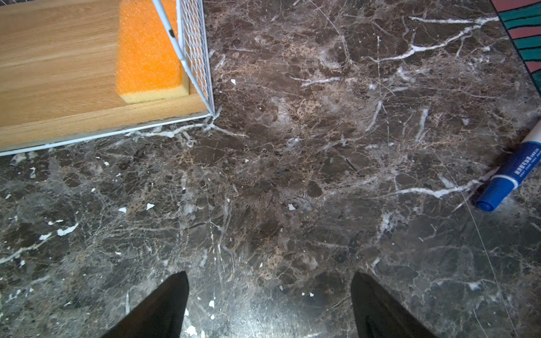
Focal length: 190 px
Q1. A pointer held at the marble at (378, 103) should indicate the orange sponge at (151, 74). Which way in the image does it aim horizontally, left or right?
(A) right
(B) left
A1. (B)

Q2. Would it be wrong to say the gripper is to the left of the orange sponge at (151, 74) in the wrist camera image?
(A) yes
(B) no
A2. (A)

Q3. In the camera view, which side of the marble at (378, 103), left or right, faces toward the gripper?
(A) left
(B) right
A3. (A)

